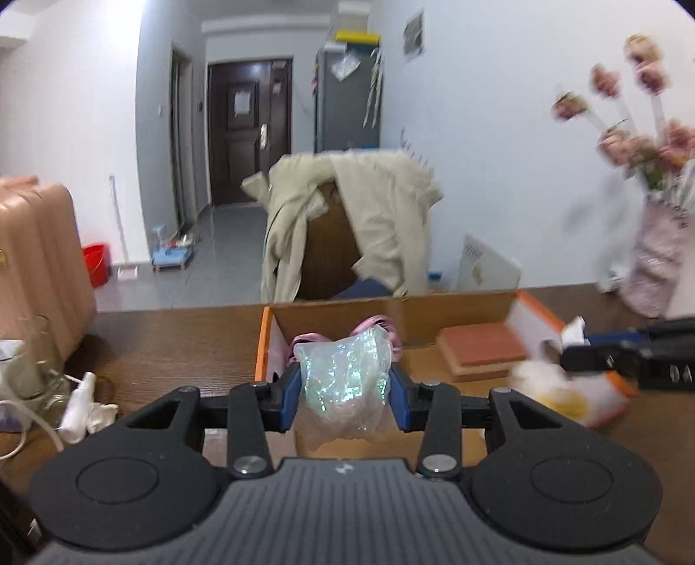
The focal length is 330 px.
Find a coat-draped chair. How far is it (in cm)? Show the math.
Location: (348, 230)
Opposite edges: (268, 229), (429, 221)
Size in pixels = √((429 - 268)² + (229 - 221)²) = 161 px
Actual size ≈ 48.4 cm
Depth = focal length · actual size / size in pixels = 330 · 48.4 / 161 = 99.2 cm
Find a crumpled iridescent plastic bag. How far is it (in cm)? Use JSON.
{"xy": [345, 370], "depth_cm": 13.3}
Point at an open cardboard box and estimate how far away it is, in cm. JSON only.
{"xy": [263, 343], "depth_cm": 27.8}
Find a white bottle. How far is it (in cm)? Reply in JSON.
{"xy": [81, 400], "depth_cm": 23.5}
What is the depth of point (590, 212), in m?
0.693
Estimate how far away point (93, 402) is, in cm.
24.8
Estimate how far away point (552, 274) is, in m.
0.878
